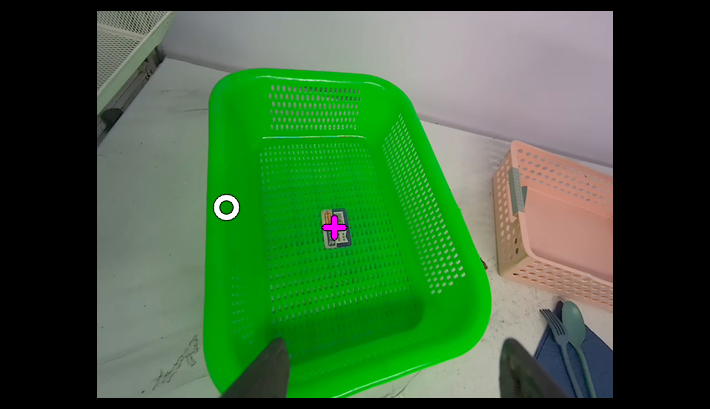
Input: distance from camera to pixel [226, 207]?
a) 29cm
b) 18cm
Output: a
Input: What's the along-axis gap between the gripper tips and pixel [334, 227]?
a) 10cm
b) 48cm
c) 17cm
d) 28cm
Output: d
